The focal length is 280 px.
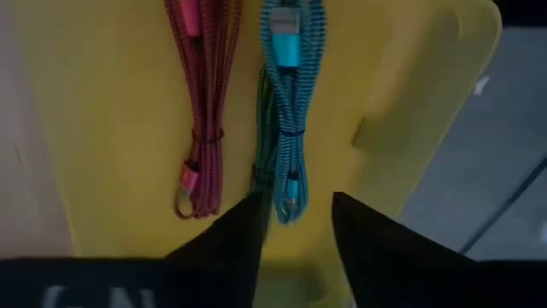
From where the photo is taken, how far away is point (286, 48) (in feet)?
0.431

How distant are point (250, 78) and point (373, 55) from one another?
8.4 centimetres

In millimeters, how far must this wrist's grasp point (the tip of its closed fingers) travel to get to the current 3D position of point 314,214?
151

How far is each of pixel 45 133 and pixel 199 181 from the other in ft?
0.322

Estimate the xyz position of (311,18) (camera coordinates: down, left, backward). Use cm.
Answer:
(-6.3, -1.6, -12.5)

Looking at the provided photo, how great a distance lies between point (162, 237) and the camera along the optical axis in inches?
9.15

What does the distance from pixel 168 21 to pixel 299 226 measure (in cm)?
19.5

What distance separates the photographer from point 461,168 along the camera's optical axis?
0.869 ft

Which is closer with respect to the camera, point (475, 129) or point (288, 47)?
point (288, 47)

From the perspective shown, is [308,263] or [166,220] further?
[308,263]

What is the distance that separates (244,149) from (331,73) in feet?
0.259

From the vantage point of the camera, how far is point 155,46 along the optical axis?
0.509 feet

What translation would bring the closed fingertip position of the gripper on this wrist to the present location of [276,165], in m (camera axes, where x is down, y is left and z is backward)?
(-0.013, 0.009, -0.076)

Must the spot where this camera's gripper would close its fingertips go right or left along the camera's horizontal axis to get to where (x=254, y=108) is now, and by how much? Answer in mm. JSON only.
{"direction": "left", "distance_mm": 24}

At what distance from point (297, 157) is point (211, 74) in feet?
0.233

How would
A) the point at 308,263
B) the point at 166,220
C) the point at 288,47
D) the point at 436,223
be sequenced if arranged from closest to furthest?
the point at 288,47 < the point at 166,220 < the point at 308,263 < the point at 436,223

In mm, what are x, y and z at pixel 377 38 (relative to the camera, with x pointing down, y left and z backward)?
(-76, -66, -178)

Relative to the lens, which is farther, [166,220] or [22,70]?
[166,220]

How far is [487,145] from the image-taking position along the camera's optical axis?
0.839ft

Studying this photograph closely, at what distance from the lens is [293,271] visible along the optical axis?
0.277 metres

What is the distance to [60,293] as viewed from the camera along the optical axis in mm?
34

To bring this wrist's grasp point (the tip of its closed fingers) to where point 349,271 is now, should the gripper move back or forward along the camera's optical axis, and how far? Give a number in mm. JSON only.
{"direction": "back", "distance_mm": 22}

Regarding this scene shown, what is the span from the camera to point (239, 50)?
6.38 inches

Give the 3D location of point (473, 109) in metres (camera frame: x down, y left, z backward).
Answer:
(-0.039, -0.166, -0.229)

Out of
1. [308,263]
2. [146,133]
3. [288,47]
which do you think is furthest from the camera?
[308,263]

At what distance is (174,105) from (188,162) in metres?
0.039

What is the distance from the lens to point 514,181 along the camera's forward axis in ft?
0.973
